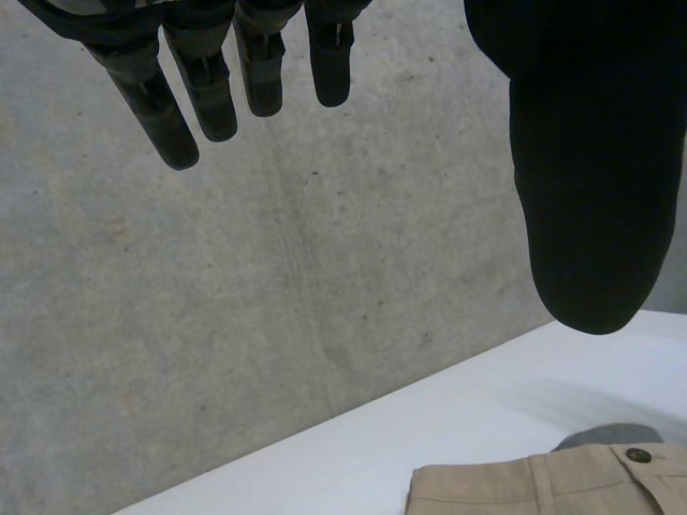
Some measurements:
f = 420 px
Query: Tell me: the spot at pixel x=492, y=340 or the spot at pixel x=318, y=479, which is nearer the camera?
Result: the spot at pixel x=318, y=479
Query: how far away is the spot at pixel x=492, y=340 from the spot at pixel x=27, y=398
Give it in mm.
Result: roughly 808 millimetres
Query: Which sits closer to the camera, the spot at pixel x=385, y=127 or the spot at pixel x=214, y=394, in this frame?
Result: the spot at pixel x=214, y=394
Query: How much distance separates the camera from the spot at pixel x=311, y=381? Give it in mm.
Result: roughly 738 millimetres
Query: depth from camera for the spot at pixel x=43, y=68
Give it in mm.
Result: roughly 593 millimetres
Query: What's the depth to the spot at pixel x=27, y=398? Give it in mm.
Result: roughly 589 millimetres
